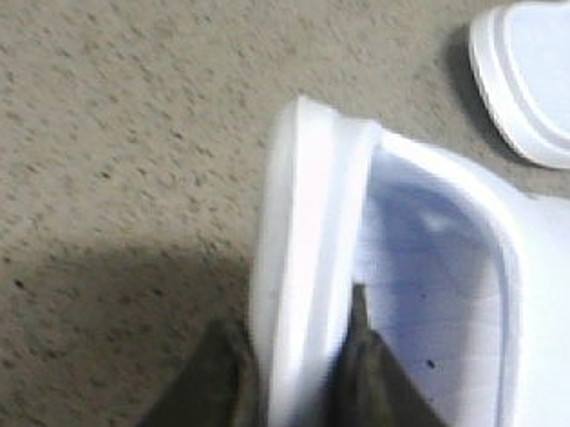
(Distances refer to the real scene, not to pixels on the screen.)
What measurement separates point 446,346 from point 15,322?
116 millimetres

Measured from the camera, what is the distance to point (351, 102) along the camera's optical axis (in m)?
0.356

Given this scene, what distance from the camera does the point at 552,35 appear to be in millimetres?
430

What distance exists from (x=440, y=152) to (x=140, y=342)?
0.128m

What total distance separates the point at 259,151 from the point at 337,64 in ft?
0.229

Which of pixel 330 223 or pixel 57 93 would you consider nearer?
pixel 330 223

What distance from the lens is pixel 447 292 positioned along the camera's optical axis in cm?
18.3

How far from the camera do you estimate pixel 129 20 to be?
1.001 ft

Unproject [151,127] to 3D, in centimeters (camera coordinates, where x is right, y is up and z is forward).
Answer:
(-4.4, 2.8, 28.9)

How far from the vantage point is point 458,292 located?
0.595 feet

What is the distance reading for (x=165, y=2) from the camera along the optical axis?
31.9cm

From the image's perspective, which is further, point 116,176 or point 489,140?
point 489,140

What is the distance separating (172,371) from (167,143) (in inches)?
3.03

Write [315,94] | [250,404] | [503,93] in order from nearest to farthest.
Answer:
[250,404], [315,94], [503,93]

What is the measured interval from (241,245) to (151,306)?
0.138 feet

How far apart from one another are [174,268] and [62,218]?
37mm

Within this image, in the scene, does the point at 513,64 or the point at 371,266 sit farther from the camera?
the point at 513,64

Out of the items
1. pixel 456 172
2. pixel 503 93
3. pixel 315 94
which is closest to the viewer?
pixel 456 172

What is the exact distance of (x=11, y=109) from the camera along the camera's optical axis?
262mm

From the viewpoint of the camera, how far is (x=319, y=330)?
0.391 feet

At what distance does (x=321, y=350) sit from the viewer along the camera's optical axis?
0.389ft

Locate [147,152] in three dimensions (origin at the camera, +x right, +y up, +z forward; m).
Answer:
(-0.044, 0.019, 0.284)

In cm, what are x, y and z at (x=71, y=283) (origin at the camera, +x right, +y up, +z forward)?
(-5.9, -1.9, 24.9)
